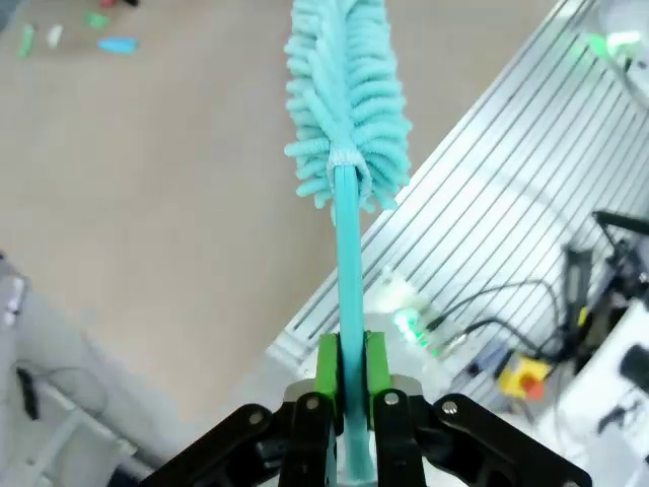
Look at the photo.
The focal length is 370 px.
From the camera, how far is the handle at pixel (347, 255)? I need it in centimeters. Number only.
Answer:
14.4
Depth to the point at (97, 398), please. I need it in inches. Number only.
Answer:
57.2
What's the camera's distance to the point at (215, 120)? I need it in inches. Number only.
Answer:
14.9
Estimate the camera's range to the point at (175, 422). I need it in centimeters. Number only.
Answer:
150.0
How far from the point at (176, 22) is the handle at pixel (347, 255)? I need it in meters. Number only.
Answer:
0.379
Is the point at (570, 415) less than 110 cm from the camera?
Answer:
yes
